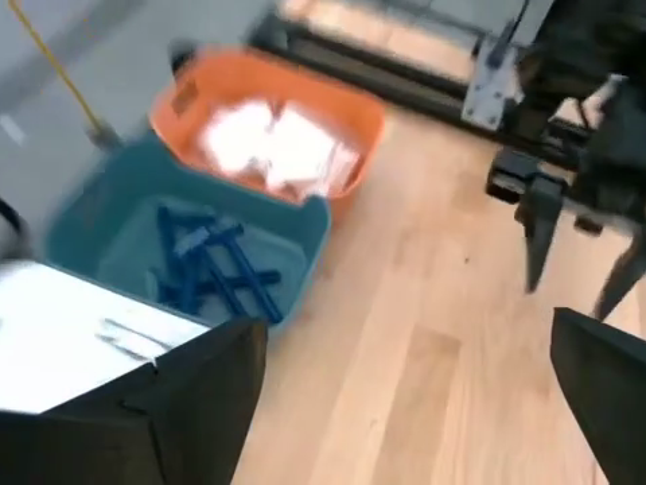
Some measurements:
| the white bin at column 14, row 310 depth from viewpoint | 32.7 cm |
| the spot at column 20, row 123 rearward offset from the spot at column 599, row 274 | 102.2 cm |
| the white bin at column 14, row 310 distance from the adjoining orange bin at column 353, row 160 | 29.8 cm |
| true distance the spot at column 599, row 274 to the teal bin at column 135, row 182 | 48.3 cm |
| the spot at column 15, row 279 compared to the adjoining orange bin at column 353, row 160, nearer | the spot at column 15, row 279 |
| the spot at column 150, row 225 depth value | 41.9 cm |
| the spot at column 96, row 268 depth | 38.5 cm |
